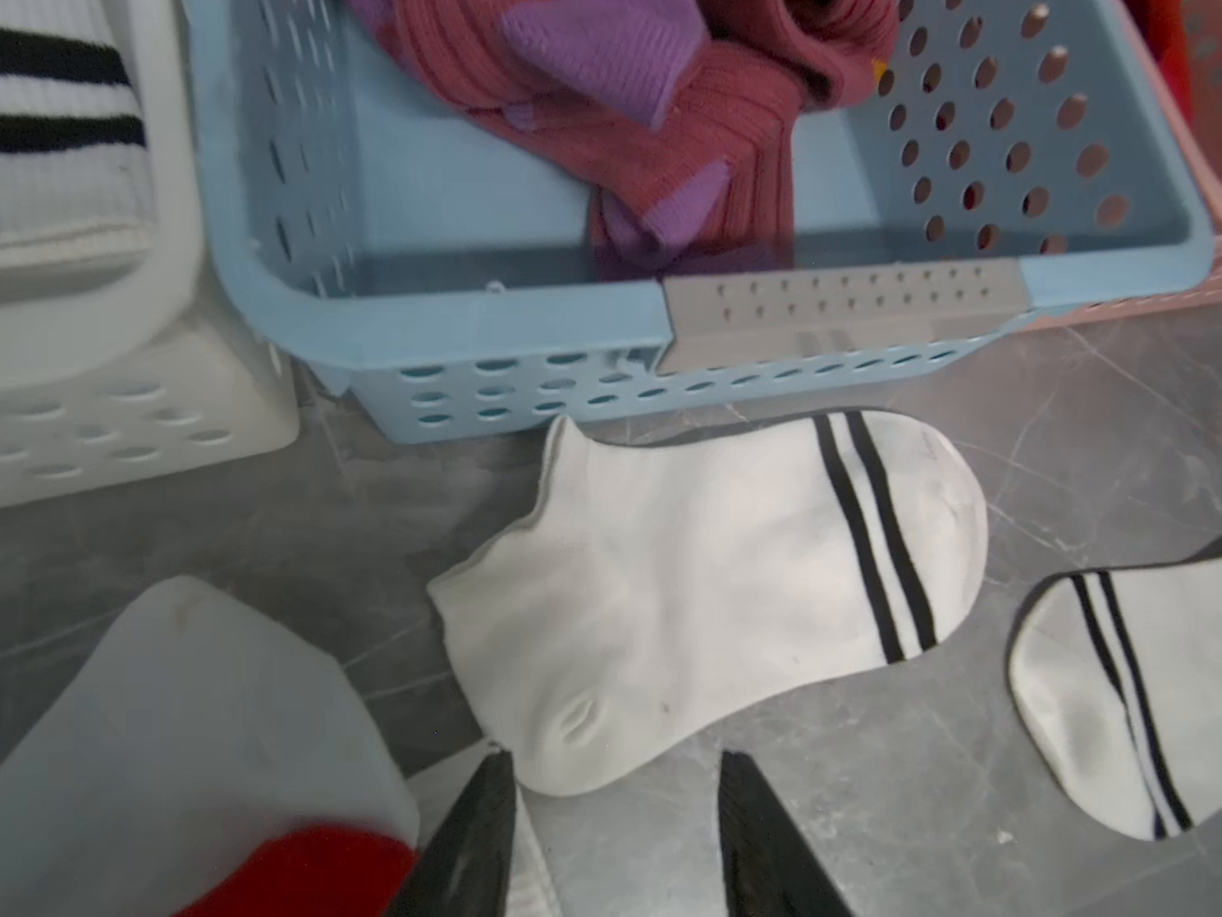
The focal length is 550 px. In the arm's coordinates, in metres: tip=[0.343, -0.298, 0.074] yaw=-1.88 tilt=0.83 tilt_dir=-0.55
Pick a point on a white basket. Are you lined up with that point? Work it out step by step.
White basket: at (47, 382)
Going straight down, the gripper lands at: (572, 742)
Gap right in the image ~ -0.083 m
Gap up in the image ~ 0.050 m
Image right, in the arm's axes = (cos(yaw), sin(yaw)) = (cos(-1.88), sin(-1.88)) = (-0.304, -0.953)
Image up, in the arm's axes = (-sin(yaw), cos(yaw)) = (0.953, -0.304)
Move = gap right * image right + gap up * image up = -0.083 * (-0.304, -0.953) + 0.050 * (0.953, -0.304) = (0.073, 0.064) m
Goal = tip + move = (0.343, -0.298) + (0.073, 0.064) = (0.416, -0.234) m
Length of the move = sqrt(0.073**2 + 0.064**2) = 0.097 m
Lined up (within 0.02 m)? 0.097 >= 0.02, so no
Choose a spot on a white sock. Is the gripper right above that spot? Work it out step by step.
White sock: at (676, 591)
Going straight down, the gripper lands at: (572, 742)
Gap right in the image ~ 0.030 m
Gap up in the image ~ 0.038 m
Image right, in the arm's axes = (cos(yaw), sin(yaw)) = (cos(-1.88), sin(-1.88)) = (-0.304, -0.953)
Image up, in the arm's axes = (-sin(yaw), cos(yaw)) = (0.953, -0.304)
Move = gap right * image right + gap up * image up = 0.030 * (-0.304, -0.953) + 0.038 * (0.953, -0.304) = (0.027, -0.040) m
Goal = tip + move = (0.343, -0.298) + (0.027, -0.040) = (0.370, -0.338) m
Length of the move = sqrt(0.027**2 + (-0.040)**2) = 0.048 m
Lined up (within 0.02 m)? 0.048 >= 0.02, so no
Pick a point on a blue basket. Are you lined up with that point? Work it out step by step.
Blue basket: at (402, 259)
Going straight down, the gripper lands at: (572, 742)
Gap right in the image ~ -0.057 m
Gap up in the image ~ 0.129 m
Image right, in the arm's axes = (cos(yaw), sin(yaw)) = (cos(-1.88), sin(-1.88)) = (-0.304, -0.953)
Image up, in the arm's axes = (-sin(yaw), cos(yaw)) = (0.953, -0.304)
Move = gap right * image right + gap up * image up = -0.057 * (-0.304, -0.953) + 0.129 * (0.953, -0.304) = (0.140, 0.015) m
Goal = tip + move = (0.343, -0.298) + (0.140, 0.015) = (0.483, -0.283) m
Length of the move = sqrt(0.140**2 + 0.015**2) = 0.141 m
Lined up (within 0.02 m)? 0.141 >= 0.02, so no
